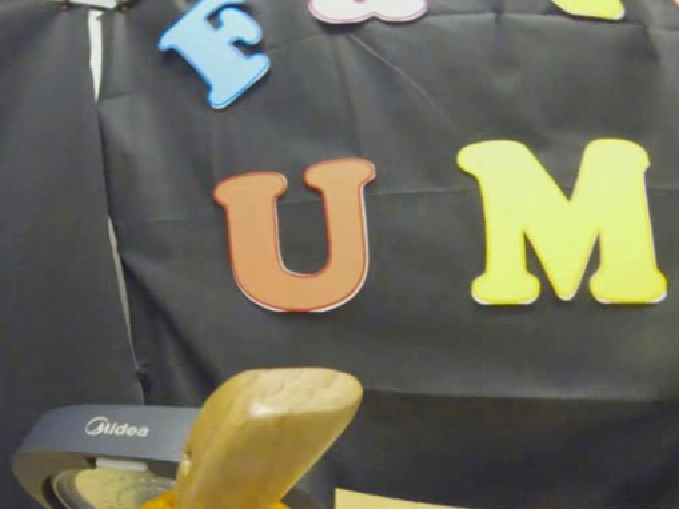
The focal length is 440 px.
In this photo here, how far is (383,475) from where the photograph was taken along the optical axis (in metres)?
0.714

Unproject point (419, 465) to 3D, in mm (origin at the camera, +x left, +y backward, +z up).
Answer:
(-177, -698, -426)

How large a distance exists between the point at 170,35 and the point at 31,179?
0.508 metres

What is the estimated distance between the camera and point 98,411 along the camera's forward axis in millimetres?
181

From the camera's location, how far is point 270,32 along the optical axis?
0.795 m

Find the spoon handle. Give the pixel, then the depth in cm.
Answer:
(258,460), 7.5 cm

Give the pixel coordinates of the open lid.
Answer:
(111, 467)

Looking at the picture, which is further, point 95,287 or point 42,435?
point 95,287

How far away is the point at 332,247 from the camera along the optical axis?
0.761m

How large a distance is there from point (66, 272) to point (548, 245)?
96.0 centimetres

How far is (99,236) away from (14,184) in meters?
0.255

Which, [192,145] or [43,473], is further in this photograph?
[192,145]

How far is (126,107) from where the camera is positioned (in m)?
0.831

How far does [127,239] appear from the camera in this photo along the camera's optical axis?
2.721ft

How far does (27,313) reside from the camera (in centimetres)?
73.6

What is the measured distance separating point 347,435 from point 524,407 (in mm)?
342

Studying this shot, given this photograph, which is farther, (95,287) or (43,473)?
(95,287)

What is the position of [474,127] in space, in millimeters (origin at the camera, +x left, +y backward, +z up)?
(-255, -710, 260)

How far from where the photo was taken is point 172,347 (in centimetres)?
82.3
